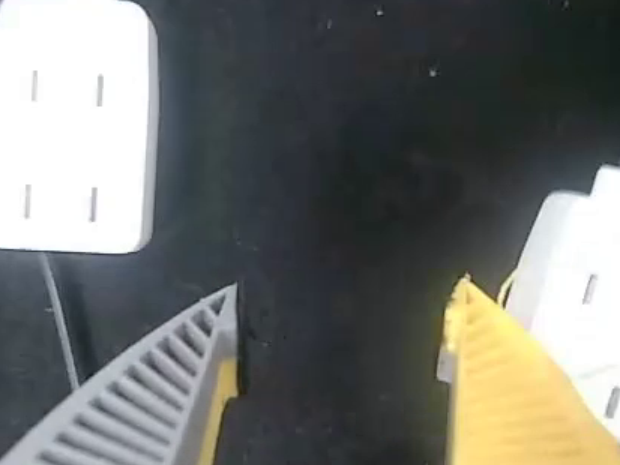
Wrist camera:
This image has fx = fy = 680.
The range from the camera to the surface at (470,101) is 14.9 centimetres.
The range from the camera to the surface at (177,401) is 9.9 centimetres.
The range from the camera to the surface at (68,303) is 15.5 centimetres.
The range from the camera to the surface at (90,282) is 15.5 centimetres.
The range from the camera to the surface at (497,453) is 8.8 centimetres.
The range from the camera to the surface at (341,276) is 15.5 centimetres.
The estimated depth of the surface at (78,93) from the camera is 12.9 centimetres.
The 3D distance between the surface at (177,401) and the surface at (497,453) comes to 4.4 centimetres.
